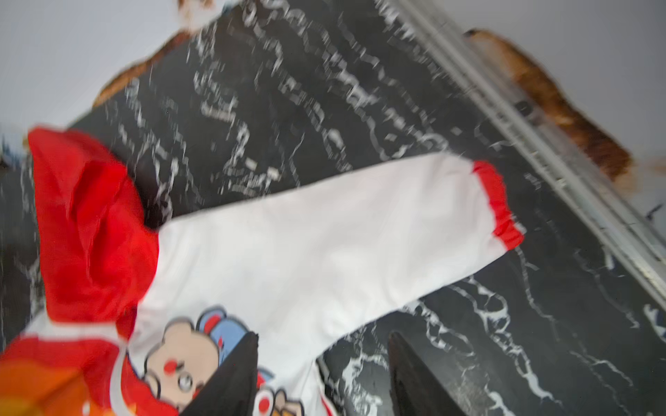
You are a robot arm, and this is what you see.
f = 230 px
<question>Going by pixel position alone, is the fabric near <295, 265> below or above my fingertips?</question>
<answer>above</answer>
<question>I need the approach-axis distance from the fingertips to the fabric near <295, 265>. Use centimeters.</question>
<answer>13.7</answer>
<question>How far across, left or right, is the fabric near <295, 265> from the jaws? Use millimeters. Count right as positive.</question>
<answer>-32</answer>
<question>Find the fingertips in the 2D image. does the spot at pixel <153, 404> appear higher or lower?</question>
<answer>lower</answer>
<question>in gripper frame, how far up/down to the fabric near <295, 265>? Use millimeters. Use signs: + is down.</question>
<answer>72</answer>
